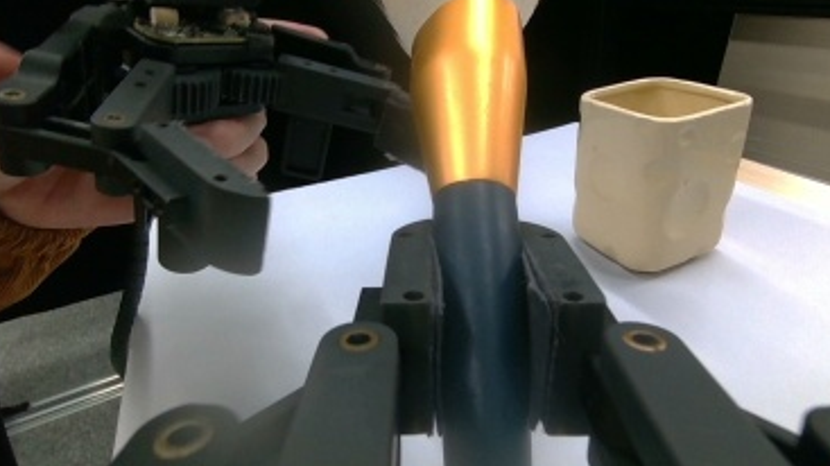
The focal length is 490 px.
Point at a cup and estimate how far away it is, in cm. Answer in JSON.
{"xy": [663, 127], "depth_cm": 27.4}
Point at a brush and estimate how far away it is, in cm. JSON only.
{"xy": [467, 130], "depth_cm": 8.9}
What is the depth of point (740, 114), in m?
0.287
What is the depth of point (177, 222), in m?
0.117
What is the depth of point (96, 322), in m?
1.514
